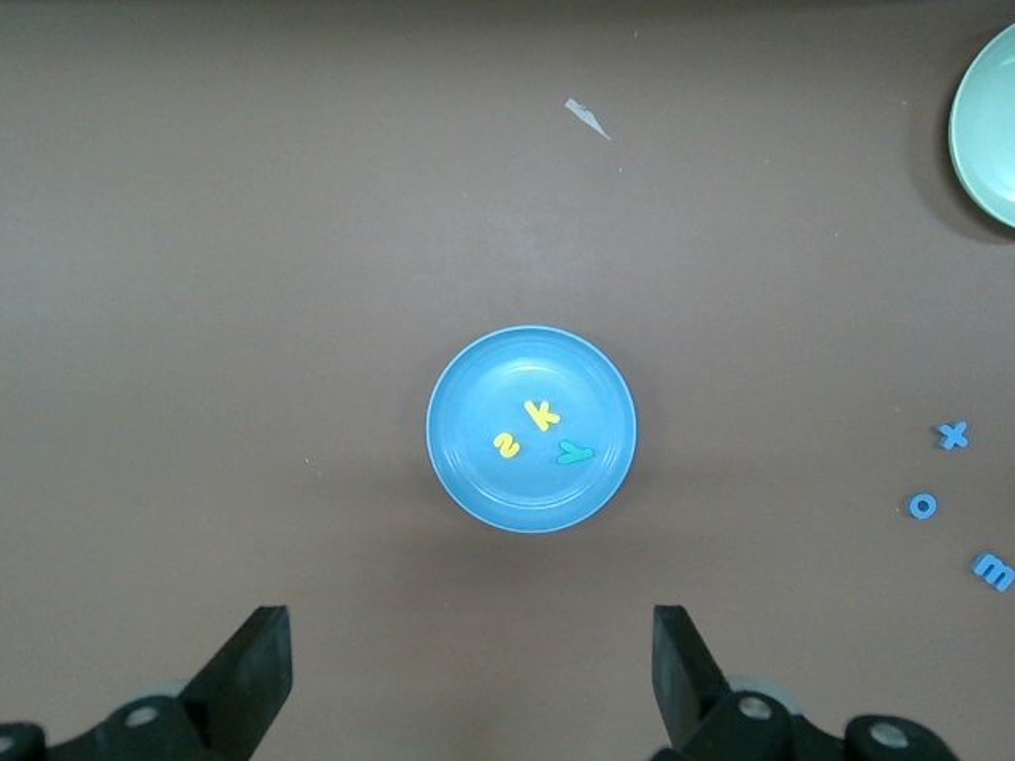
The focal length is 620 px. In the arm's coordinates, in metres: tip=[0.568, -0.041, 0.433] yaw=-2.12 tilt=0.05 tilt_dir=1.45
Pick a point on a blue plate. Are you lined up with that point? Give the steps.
Blue plate: pixel (530, 416)
Spot straight below the gripper: (522, 403)
Gap right in the picture ≈ 0.007 m
Gap up in the picture ≈ -0.012 m
Picture right, in the arm's axes = (cos(yaw), sin(yaw)) = (cos(-2.12), sin(-2.12)) = (-0.522, -0.853)
Picture up, in the arm's axes = (-sin(yaw), cos(yaw)) = (0.853, -0.522)
Move = gap right × picture right + gap up × picture up = 0.007 × (-0.522, -0.853) + (-0.012) × (0.853, -0.522) = (-0.014, 0.000) m
Target = tip + move = (0.568, -0.041) + (-0.014, 0.000) = (0.554, -0.041) m
Length of the move = √((-0.014)² + 0.000²) = 0.014 m
Lined up (within 0.02 m)? 0.014 < 0.02, so yes
